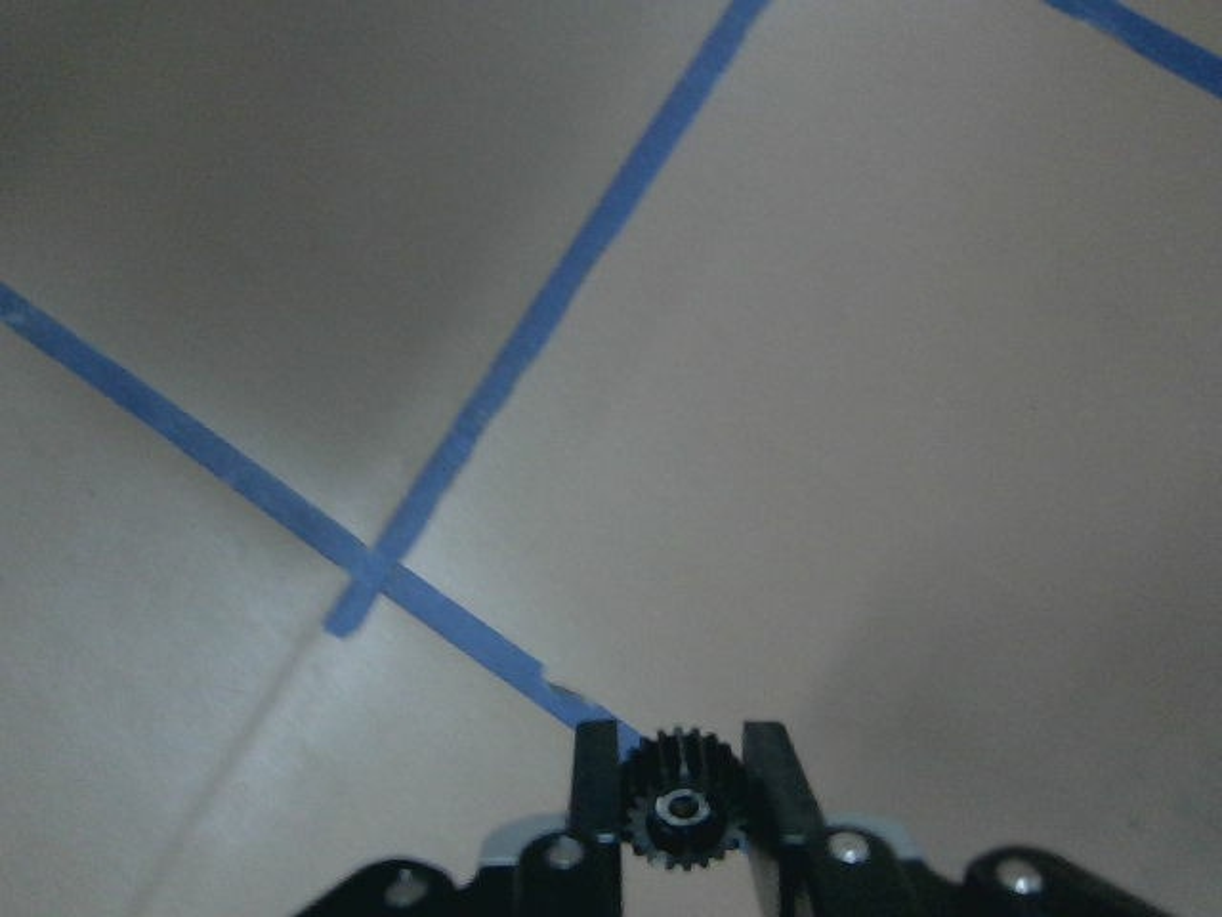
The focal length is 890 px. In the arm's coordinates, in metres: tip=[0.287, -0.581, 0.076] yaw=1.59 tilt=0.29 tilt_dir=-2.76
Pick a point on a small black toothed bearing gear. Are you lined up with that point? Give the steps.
Small black toothed bearing gear: pixel (684, 782)
Where the gripper would land: (680, 778)
Error right in the image ≈ 0.001 m
Error up in the image ≈ 0.002 m
Image right, in the arm's axes = (cos(yaw), sin(yaw)) = (cos(1.59), sin(1.59)) = (-0.019, 1.000)
Image up, in the arm's axes = (-sin(yaw), cos(yaw)) = (-1.000, -0.019)
Move = error right × image right + error up × image up = 0.001 × (-0.019, 1.000) + 0.002 × (-1.000, -0.019) = (-0.002, 0.001) m
New position = tip + move = (0.287, -0.581) + (-0.002, 0.001) = (0.285, -0.580) m
Length of the move = √((-0.002)² + 0.001²) = 0.002 m
Lined up (within 0.02 m)? 0.002 < 0.02, so yes
